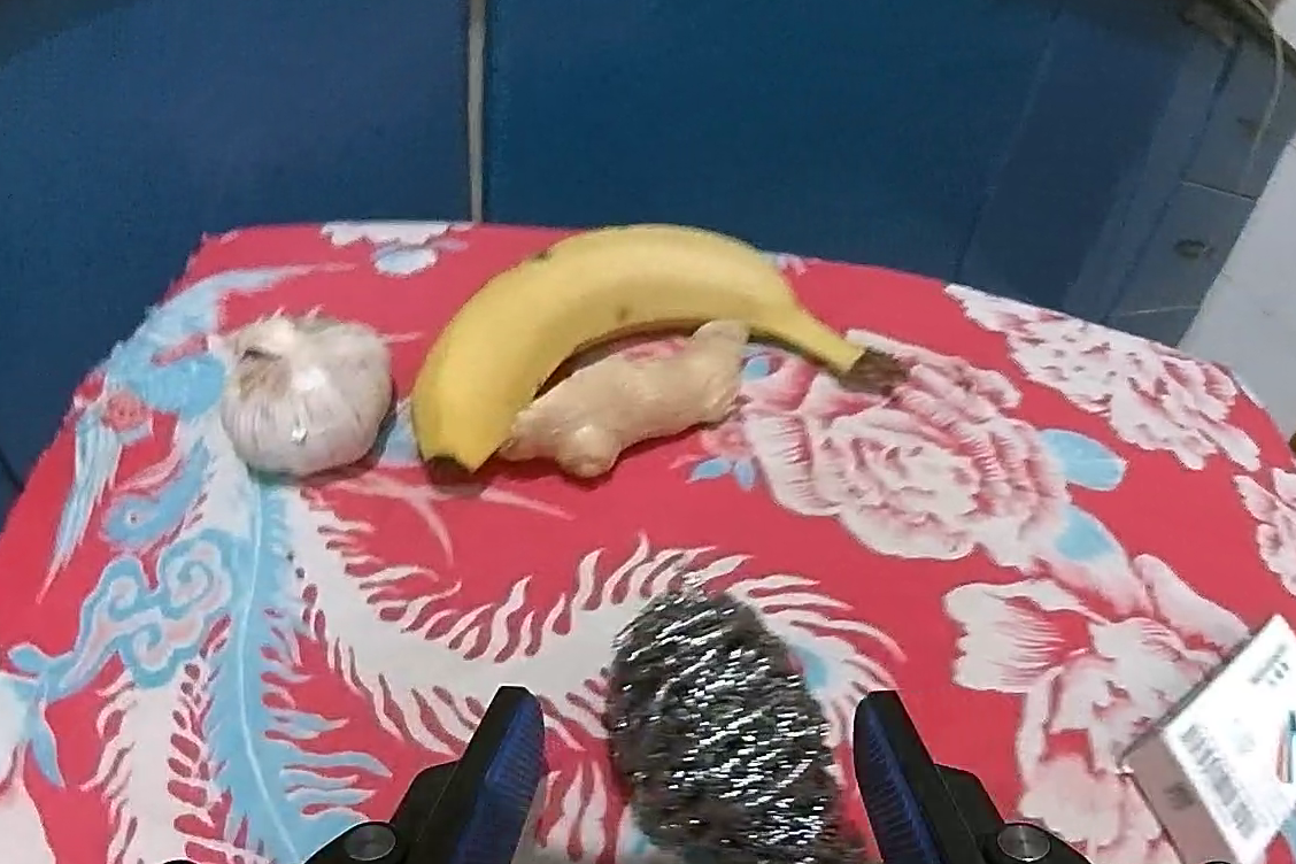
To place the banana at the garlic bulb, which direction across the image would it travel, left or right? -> left
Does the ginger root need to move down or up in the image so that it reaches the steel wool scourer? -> down
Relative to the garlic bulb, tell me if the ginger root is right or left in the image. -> right
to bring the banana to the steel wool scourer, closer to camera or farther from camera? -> closer
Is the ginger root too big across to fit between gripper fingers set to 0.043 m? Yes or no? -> no
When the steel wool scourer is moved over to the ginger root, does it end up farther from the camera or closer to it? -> farther
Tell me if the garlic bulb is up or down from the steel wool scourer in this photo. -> up
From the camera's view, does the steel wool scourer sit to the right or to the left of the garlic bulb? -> right
